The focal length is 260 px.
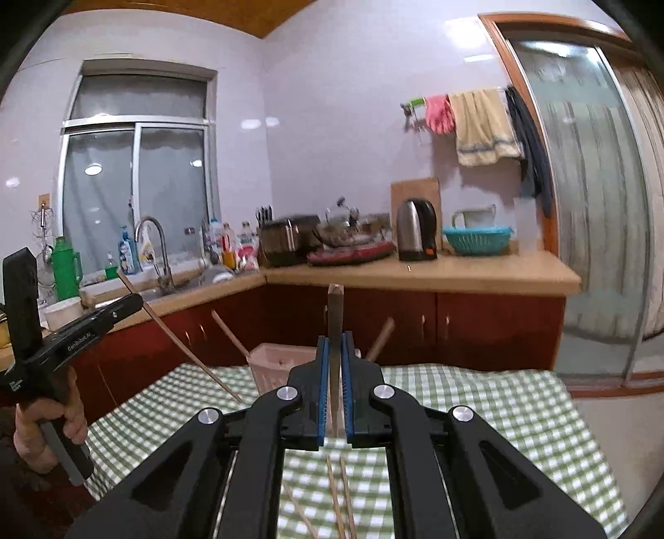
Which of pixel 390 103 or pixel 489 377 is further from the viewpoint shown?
pixel 390 103

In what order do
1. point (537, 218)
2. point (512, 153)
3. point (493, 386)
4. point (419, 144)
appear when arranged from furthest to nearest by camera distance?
point (419, 144) → point (537, 218) → point (512, 153) → point (493, 386)

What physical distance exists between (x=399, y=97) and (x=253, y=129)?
3.657 feet

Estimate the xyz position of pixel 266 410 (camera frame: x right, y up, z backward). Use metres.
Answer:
(-0.020, -0.039, -0.068)

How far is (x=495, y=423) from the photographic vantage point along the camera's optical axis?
1.047 feet

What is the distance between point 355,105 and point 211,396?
1.53 m

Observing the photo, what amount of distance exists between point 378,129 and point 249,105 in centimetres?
110.4

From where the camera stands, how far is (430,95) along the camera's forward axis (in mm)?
960

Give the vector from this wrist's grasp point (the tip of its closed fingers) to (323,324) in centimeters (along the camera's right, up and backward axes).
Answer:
(-3.8, -13.1, -81.4)

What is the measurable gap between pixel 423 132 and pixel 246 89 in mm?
1437

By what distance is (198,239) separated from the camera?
1.45 meters

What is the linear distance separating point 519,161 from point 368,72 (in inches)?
38.14

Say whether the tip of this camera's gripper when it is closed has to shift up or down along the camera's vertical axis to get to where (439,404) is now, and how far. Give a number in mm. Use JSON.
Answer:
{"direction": "down", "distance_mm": 200}

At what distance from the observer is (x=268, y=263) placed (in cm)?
124.7

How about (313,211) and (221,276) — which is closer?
(221,276)

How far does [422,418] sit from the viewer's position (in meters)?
0.06

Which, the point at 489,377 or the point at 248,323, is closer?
the point at 489,377

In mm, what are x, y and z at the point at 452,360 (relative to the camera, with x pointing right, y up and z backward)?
(346, -236, -664)

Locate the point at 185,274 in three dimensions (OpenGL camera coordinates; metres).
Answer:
(-0.841, 0.033, -1.275)

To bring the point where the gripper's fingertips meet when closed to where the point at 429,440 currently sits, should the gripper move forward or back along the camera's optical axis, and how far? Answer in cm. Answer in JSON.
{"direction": "back", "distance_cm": 7.6}

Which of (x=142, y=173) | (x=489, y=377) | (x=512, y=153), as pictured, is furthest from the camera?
(x=142, y=173)

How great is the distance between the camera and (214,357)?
88.2 centimetres

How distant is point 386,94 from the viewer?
109.7 centimetres

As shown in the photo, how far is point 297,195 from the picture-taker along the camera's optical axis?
5.354ft

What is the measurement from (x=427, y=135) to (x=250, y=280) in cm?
107.7

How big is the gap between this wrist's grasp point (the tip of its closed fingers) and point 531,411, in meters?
0.45

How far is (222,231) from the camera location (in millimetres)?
1342
